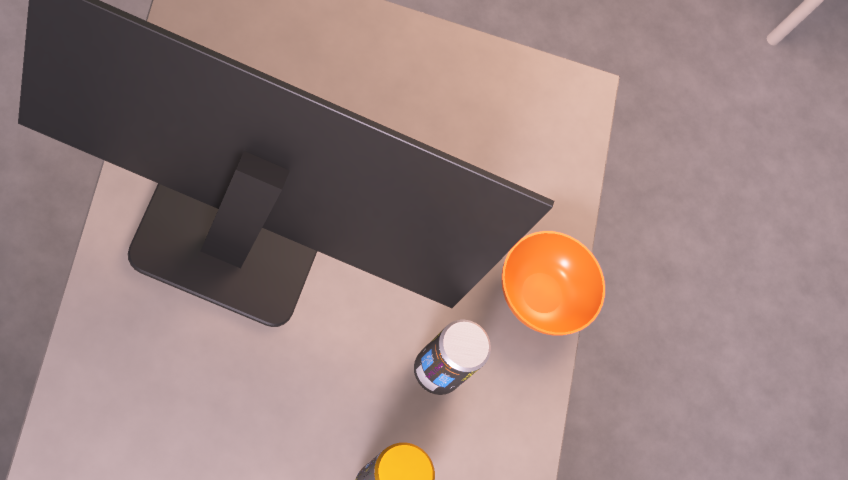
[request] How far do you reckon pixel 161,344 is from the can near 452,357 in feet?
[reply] 1.2 ft
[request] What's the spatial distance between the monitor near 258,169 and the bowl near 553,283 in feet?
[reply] 1.7 ft
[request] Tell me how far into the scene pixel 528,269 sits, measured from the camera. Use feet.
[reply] 6.7 ft
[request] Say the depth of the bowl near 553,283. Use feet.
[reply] 6.7 ft
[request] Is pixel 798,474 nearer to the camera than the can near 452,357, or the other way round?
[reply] the can near 452,357
